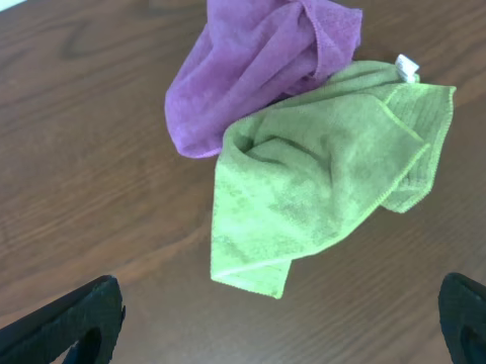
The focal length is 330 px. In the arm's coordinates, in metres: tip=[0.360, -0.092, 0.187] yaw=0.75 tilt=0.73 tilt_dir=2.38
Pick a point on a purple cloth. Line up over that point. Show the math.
Purple cloth: pixel (274, 44)
Where the gripper would land: (286, 288)
Gap right in the picture ≈ -0.009 m
Gap up in the picture ≈ 0.201 m
Picture right, in the arm's axes = (cos(yaw), sin(yaw)) = (cos(0.75), sin(0.75)) = (0.732, 0.682)
Picture up, in the arm's axes = (-sin(yaw), cos(yaw)) = (-0.682, 0.732)
Move = gap right · picture right + gap up · picture up = -0.009 · (0.732, 0.682) + 0.201 · (-0.682, 0.732) = (-0.144, 0.141) m
Target = tip + move = (0.360, -0.092) + (-0.144, 0.141) = (0.216, 0.049) m
Length of the move = √((-0.144)² + 0.141²) = 0.202 m
Already lined up (within 0.02 m)? 0.202 ≥ 0.02, so no
